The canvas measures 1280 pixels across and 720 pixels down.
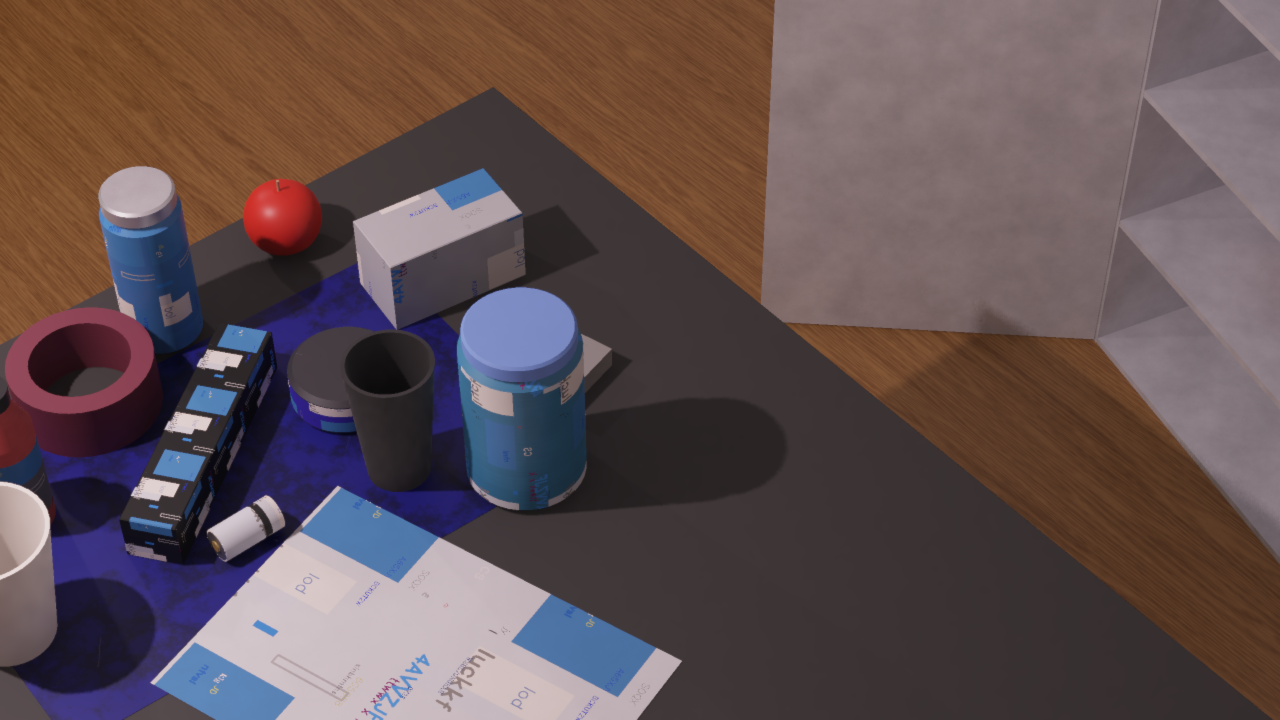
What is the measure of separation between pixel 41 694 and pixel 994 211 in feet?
4.797

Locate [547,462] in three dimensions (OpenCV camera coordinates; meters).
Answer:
(-0.066, 0.073, 1.741)

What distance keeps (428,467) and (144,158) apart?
59.63 inches

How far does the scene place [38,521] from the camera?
1.660 metres

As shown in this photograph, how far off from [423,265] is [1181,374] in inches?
51.54

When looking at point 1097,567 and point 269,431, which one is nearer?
point 269,431

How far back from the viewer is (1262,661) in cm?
262.2

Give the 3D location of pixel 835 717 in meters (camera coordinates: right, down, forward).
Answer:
(0.132, 0.241, 1.654)

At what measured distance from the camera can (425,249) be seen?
187.1cm

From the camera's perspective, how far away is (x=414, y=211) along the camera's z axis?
1901mm

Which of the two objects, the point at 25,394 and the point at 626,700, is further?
the point at 25,394

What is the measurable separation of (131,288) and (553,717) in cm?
47.3

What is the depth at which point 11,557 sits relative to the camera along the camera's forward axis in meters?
1.700

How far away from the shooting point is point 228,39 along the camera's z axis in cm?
335.7

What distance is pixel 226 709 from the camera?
5.443ft

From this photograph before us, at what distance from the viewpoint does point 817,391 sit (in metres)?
1.862

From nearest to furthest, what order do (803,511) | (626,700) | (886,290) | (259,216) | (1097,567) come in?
(626,700) < (803,511) < (259,216) < (1097,567) < (886,290)
